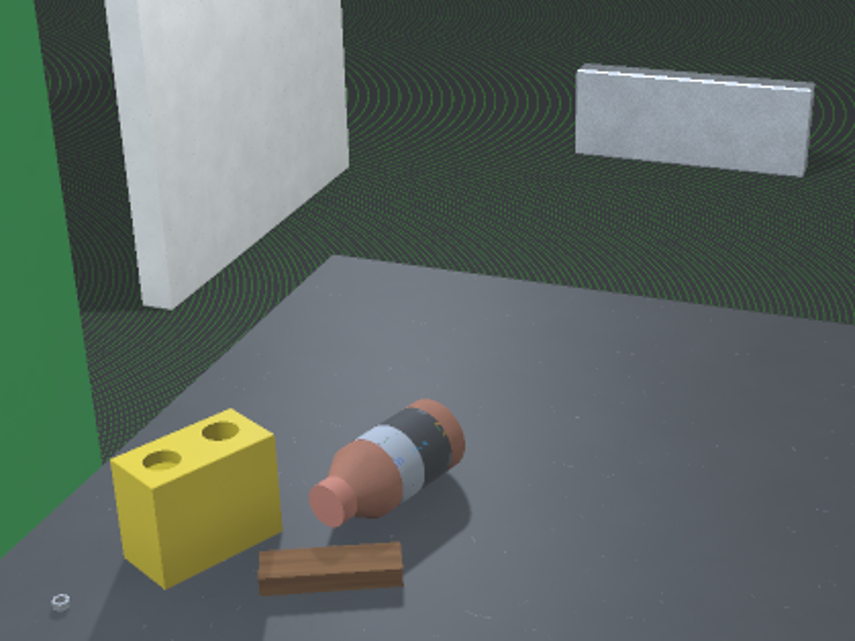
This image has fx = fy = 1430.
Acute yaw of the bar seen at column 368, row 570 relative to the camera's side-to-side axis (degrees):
4
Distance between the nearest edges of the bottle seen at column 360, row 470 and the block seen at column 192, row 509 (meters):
0.02
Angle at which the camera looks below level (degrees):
26
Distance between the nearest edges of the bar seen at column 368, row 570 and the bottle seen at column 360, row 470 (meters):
0.02
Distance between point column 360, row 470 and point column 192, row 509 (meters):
0.11
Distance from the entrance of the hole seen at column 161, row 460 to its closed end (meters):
0.01
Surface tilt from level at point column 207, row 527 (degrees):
90
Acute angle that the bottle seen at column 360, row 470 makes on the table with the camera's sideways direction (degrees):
51
